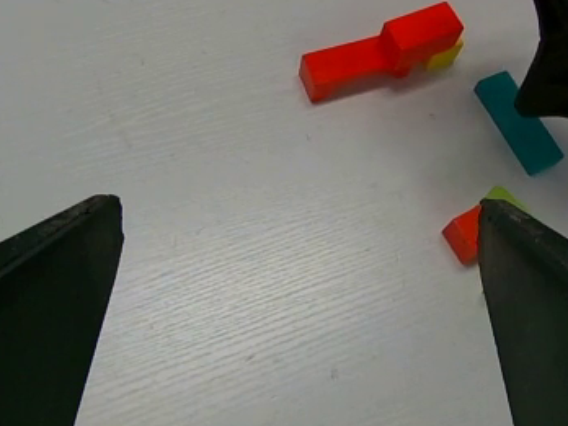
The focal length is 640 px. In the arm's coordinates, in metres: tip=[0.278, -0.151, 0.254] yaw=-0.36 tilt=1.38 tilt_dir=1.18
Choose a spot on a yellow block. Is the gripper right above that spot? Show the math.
Yellow block: at (441, 61)
Where the gripper would land: (242, 372)
Gap right in the image ≈ 0.128 m
Gap up in the image ≈ 0.216 m
Image right, in the arm's axes = (cos(yaw), sin(yaw)) = (cos(-0.36), sin(-0.36)) = (0.936, -0.352)
Image up, in the arm's axes = (-sin(yaw), cos(yaw)) = (0.352, 0.936)
Move = gap right * image right + gap up * image up = 0.128 * (0.936, -0.352) + 0.216 * (0.352, 0.936) = (0.196, 0.157) m
Target = tip + move = (0.278, -0.151) + (0.196, 0.157) = (0.474, 0.006) m
Length of the move = sqrt(0.196^2 + 0.157^2) = 0.251 m
Lined up (within 0.02 m)? 0.251 >= 0.02, so no
